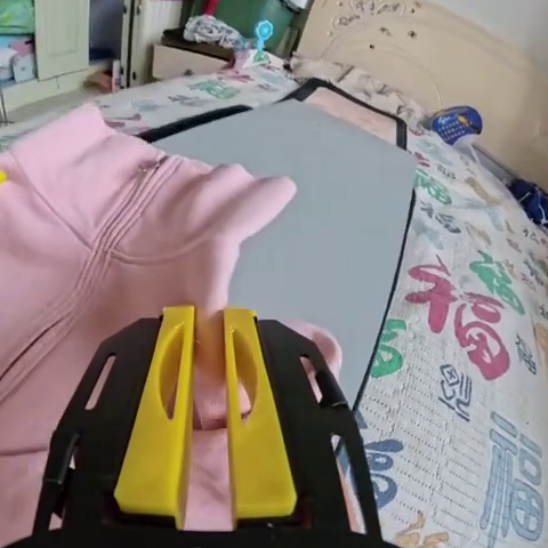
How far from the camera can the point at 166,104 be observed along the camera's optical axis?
85.3cm

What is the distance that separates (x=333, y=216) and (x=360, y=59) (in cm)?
175.6

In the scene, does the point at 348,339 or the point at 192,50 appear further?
the point at 192,50

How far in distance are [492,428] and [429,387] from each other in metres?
0.13

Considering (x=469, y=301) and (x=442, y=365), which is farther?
(x=469, y=301)

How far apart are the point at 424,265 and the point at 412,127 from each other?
1237mm

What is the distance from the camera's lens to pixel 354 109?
136.4cm

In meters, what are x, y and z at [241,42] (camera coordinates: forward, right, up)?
(1.569, -0.123, 1.287)

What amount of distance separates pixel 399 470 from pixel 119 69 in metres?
2.88

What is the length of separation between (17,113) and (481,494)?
2.98 metres

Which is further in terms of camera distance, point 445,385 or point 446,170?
point 446,170

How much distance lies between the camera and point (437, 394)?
14.84 inches

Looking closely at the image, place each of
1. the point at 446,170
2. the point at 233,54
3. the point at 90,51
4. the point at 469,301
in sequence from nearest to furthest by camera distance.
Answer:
the point at 469,301 → the point at 446,170 → the point at 233,54 → the point at 90,51

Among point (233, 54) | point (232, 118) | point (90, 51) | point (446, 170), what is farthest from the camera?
point (90, 51)

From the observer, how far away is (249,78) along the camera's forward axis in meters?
1.33

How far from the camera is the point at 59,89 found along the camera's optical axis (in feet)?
6.91

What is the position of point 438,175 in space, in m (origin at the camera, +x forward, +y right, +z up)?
(1.083, 0.596, 0.360)

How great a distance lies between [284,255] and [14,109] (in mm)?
2714

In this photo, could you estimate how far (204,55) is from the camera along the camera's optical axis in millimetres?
1576

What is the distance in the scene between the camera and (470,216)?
0.89 metres

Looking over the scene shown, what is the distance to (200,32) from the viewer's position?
1.59 m

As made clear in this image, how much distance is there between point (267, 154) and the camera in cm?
70.4

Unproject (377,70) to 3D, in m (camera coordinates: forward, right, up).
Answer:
(1.760, 0.664, 1.237)
